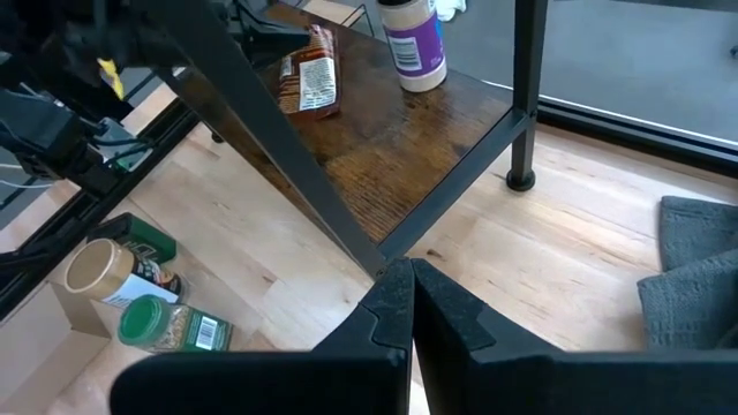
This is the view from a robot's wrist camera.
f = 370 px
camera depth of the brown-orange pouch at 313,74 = 414 mm
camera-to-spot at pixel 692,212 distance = 339 mm
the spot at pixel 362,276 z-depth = 406 mm
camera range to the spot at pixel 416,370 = 342 mm
